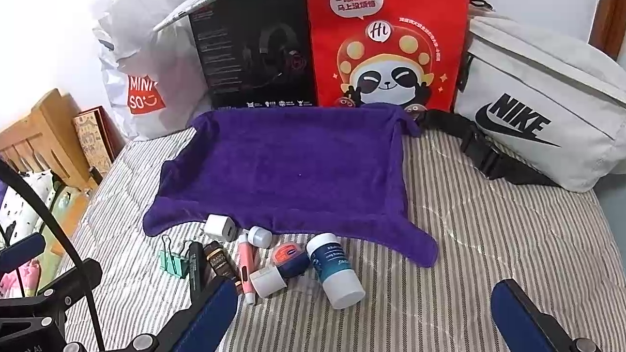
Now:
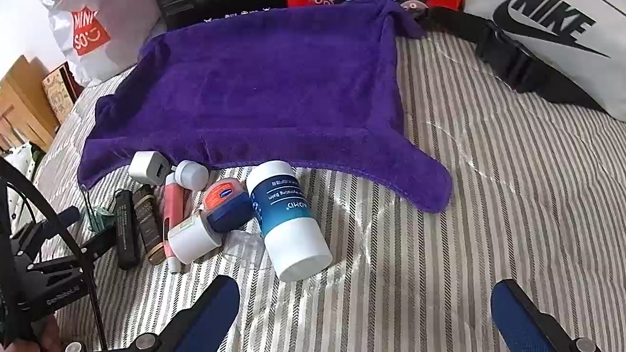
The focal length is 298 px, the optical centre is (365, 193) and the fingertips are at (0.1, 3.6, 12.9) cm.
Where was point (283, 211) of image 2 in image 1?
[335, 266]
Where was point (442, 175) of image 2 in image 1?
[432, 243]
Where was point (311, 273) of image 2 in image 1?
[351, 304]
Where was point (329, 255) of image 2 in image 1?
[364, 293]
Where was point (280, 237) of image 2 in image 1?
[333, 281]
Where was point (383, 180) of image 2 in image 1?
[394, 247]
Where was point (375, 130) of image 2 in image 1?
[389, 216]
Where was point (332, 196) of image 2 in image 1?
[361, 257]
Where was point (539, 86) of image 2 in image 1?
[506, 173]
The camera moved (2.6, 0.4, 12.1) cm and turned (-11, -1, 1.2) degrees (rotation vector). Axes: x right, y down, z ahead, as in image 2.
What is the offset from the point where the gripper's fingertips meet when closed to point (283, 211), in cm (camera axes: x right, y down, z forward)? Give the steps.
Match in image 1: (335, 266)
Lens distortion: small
Without the rotation = (335, 266) rotated by (11, 1, -1.2) degrees = (342, 208)
Parallax in x = 342 - 283 = 59 px
Pixels from centre = 342 - 365 = -23 px
Depth = (focal length · move right - pixels from centre · move ahead) / parallax = (298 · 2.6 - (-23) · 12.1) / 59 = (774.8 - (-278.3)) / 59 = 1053.1 / 59 = 17.8 cm
Right of the camera = (x - centre x) · depth / focal length = (283 - 365) · 17.8 / 298 = -4.9 cm
Down from the camera = (y - centre y) · depth / focal length = (211 - 193) · 17.8 / 298 = 1.1 cm
From the fingertips = (right, down, depth) - fingertips = (-4.9, 1.1, 17.8) - (0.1, 3.6, 12.9) = (-5.0, -2.5, 4.9) cm
Between the fingers? no
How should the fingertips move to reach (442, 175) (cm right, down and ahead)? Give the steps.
Match in image 1: (432, 243)
Lens distortion: too large to triangulate
Depth by eye ≈ 19.5 cm
Right of the camera ≈ 5.2 cm
Down from the camera ≈ -1.3 cm
From the fingertips = (right, down, depth) - fingertips = (5.2, -1.3, 19.5) - (0.1, 3.6, 12.9) = (5.1, -4.9, 6.6) cm
Between the fingers? no
